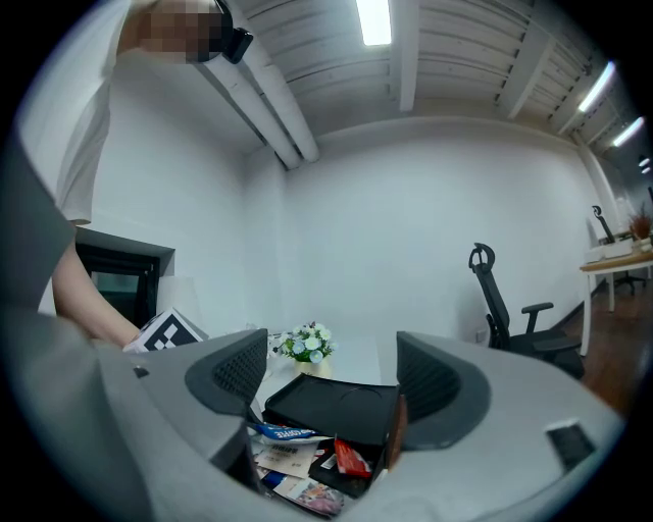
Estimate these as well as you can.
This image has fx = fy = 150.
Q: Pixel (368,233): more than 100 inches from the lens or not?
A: no
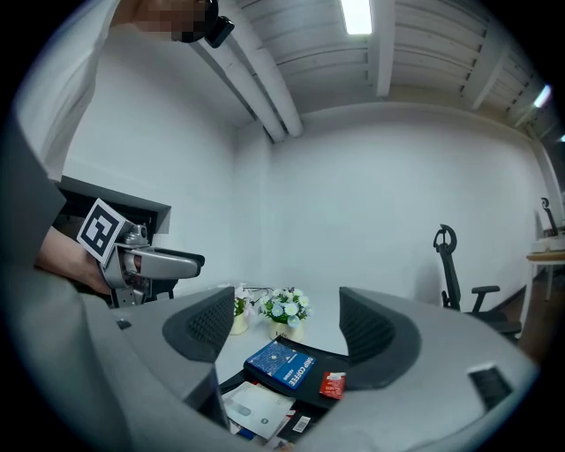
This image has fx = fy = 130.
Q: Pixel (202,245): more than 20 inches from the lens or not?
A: yes
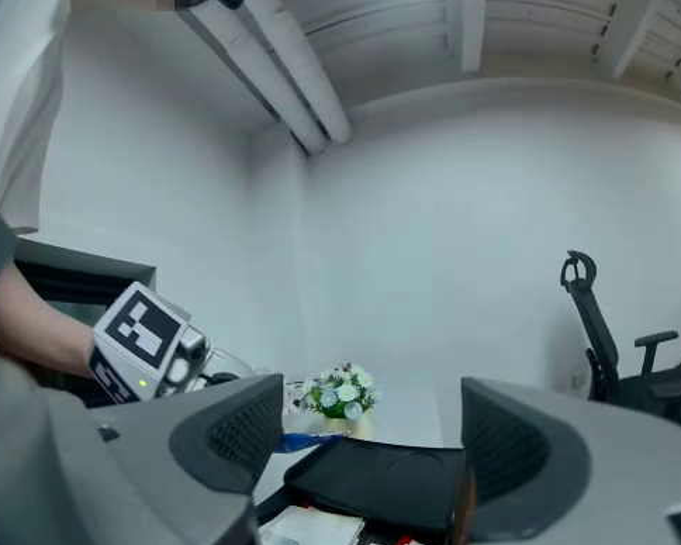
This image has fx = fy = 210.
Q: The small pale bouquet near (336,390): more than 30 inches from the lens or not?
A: no
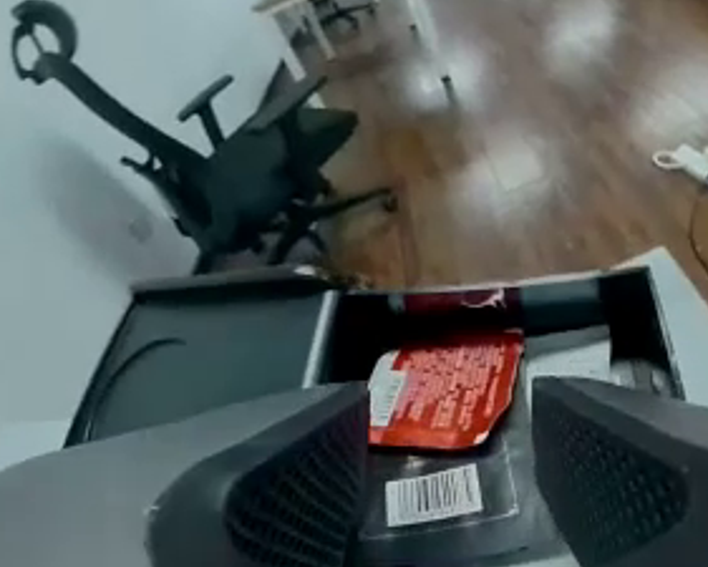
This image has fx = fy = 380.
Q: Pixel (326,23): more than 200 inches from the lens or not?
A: no
